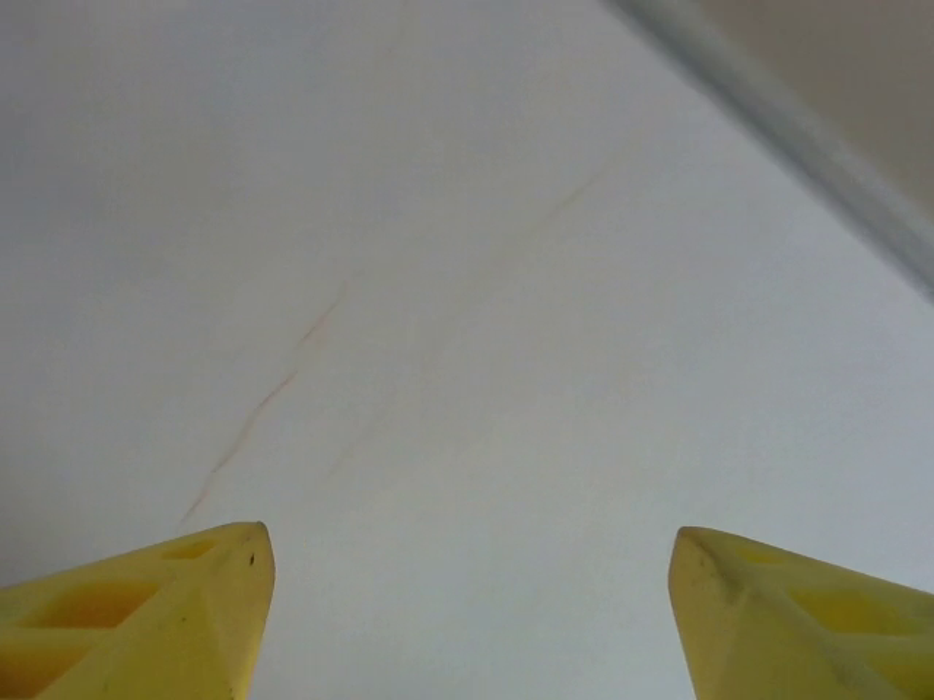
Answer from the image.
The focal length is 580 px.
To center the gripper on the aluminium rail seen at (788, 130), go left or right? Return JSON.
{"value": "right"}
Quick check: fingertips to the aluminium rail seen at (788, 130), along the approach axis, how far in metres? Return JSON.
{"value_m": 0.210}
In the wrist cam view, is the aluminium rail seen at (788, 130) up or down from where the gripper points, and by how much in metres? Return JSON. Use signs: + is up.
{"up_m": 0.045}
